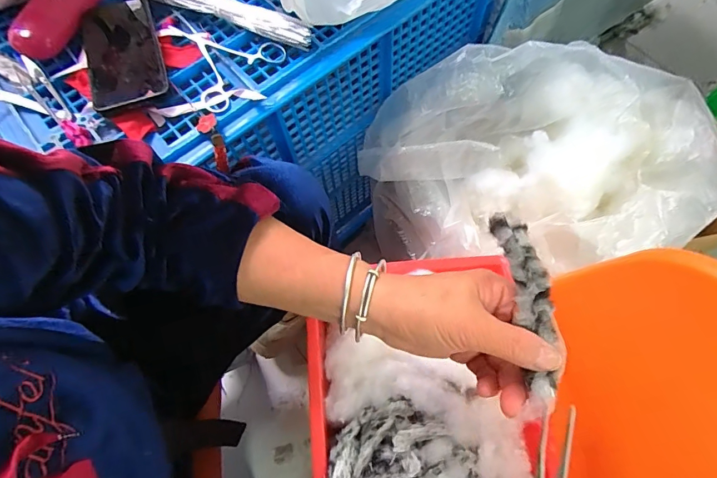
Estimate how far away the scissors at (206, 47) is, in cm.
46.4
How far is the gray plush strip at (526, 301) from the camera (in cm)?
25.9
